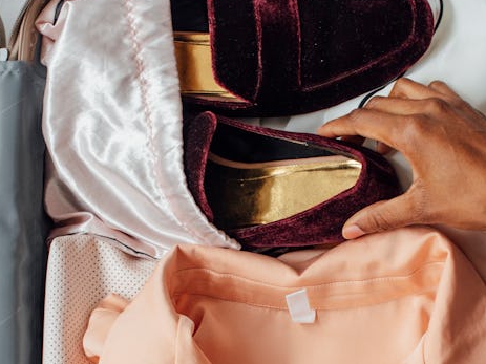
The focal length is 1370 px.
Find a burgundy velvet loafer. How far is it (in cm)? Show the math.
Position in the image: (293, 40)
Edges: (174, 45), (431, 33)
Apparent size = √((431 - 174)² + (45 - 33)²) = 257 px
Real size ≈ 18.5 cm
Distance = focal length · real size / apparent size = 1370 · 18.5 / 257 = 98.6 cm
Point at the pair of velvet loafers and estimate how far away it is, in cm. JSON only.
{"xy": [287, 78], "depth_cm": 98.9}
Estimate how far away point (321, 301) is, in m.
0.997
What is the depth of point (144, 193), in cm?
98.5
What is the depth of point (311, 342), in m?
1.001
